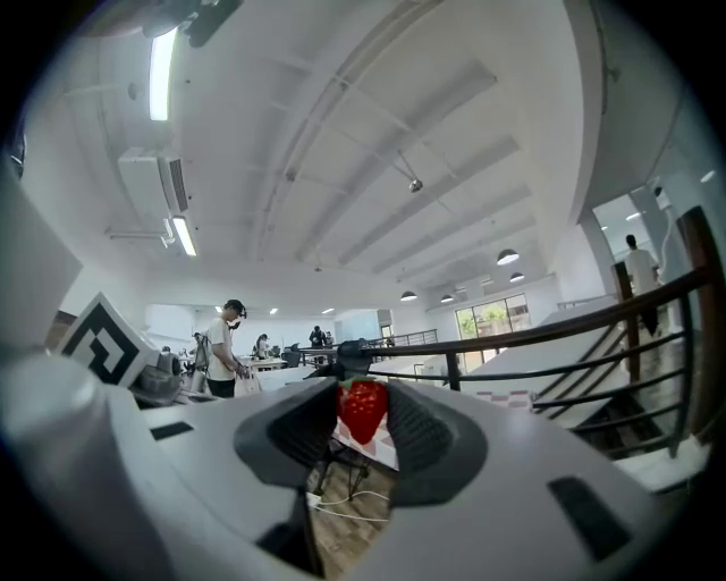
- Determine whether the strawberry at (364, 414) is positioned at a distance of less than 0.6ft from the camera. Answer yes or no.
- yes
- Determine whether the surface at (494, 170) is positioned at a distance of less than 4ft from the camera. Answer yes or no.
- no
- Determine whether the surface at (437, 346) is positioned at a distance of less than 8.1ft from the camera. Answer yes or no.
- yes
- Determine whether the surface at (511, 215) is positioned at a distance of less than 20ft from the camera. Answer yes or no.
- yes
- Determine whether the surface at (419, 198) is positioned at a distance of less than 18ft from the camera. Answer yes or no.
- yes
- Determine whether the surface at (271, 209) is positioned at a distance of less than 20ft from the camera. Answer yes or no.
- yes
